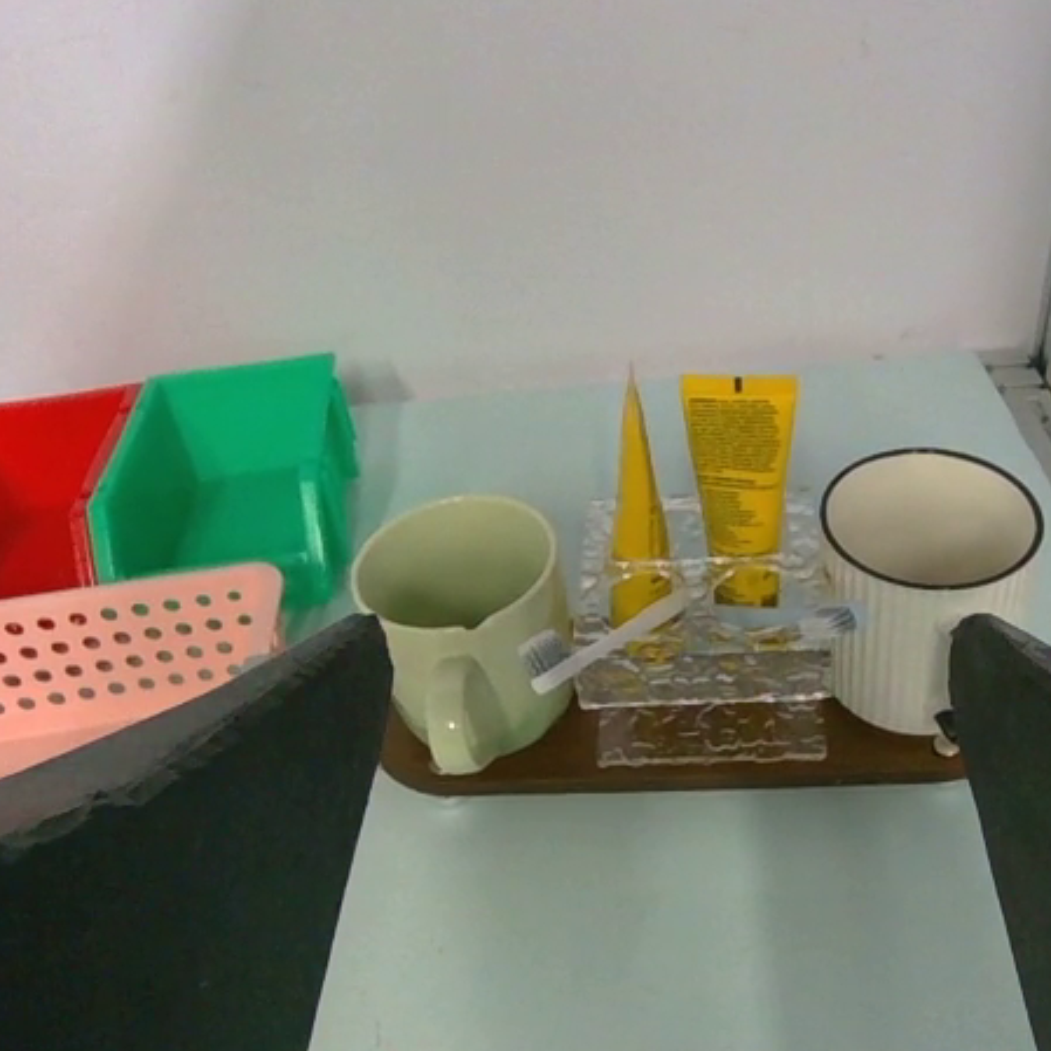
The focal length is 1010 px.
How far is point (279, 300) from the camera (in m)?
0.73
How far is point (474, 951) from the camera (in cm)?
40.1
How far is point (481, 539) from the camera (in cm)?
46.1
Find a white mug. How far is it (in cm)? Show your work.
Location: (932, 520)
Edges: (927, 450), (945, 709)
Span in pixels = √((945 − 927)² + (709 − 450)²) = 260 px
True span ≈ 11.2 cm
Distance from the camera = focal length × true span / span in pixels = 1010 × 11.2 / 260 = 43.5 cm
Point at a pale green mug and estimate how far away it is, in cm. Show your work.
Location: (457, 579)
Edges: (431, 505), (524, 745)
Span in pixels = √((524 − 431)² + (745 − 505)²) = 257 px
True span ≈ 11.5 cm
Distance from the camera = focal length × true span / span in pixels = 1010 × 11.5 / 257 = 45.2 cm
